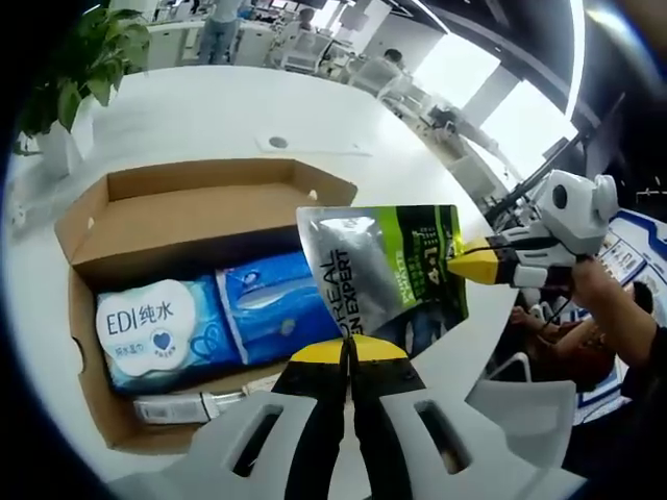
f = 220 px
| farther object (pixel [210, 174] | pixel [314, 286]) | Pixel [210, 174] |
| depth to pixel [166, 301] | 0.130 m |
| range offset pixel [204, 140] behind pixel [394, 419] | 0.278 m |
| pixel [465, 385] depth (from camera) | 0.288 m |
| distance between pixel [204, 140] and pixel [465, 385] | 0.655 m |
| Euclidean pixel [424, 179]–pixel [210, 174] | 0.574 m |
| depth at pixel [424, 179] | 0.622 m |
